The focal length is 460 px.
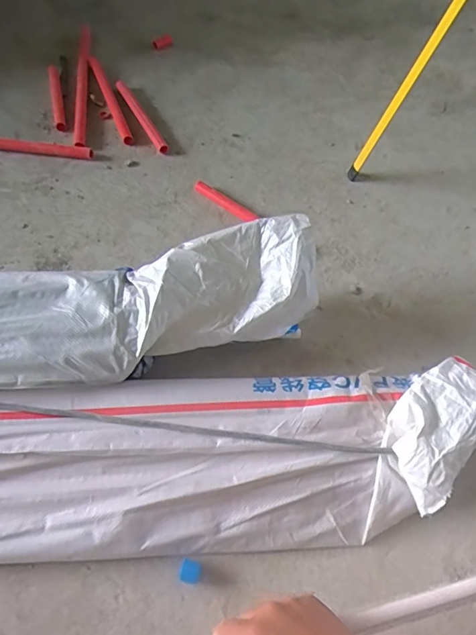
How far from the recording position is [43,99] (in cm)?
92.3

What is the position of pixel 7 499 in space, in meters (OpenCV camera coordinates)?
(-0.276, 0.217, 0.546)

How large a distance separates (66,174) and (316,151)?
1.561 ft

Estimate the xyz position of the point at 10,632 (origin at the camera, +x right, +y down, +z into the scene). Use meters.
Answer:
(-0.251, 0.348, 0.505)

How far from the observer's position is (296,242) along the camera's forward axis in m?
0.58

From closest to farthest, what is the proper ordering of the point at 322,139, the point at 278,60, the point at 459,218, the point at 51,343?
the point at 51,343, the point at 459,218, the point at 322,139, the point at 278,60

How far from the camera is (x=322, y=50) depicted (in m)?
1.05

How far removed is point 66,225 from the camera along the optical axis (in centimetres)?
79.3

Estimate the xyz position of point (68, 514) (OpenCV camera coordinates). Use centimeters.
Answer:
(-19.8, 23.0, 53.5)

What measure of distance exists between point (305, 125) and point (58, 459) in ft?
2.46

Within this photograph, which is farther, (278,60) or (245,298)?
(278,60)

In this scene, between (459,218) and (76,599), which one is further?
(459,218)

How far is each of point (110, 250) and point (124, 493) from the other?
0.40 metres

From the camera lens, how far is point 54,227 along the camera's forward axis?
792 mm

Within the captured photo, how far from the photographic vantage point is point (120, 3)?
42.39 inches

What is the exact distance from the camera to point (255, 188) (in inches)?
32.93

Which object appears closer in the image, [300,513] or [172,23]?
[300,513]

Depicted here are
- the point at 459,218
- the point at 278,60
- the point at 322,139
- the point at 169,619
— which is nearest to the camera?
the point at 169,619

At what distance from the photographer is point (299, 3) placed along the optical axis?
46.78 inches

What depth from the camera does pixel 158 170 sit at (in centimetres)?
85.6

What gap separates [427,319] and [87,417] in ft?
1.68

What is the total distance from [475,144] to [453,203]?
16.8 cm

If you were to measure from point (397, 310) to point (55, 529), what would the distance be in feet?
1.82
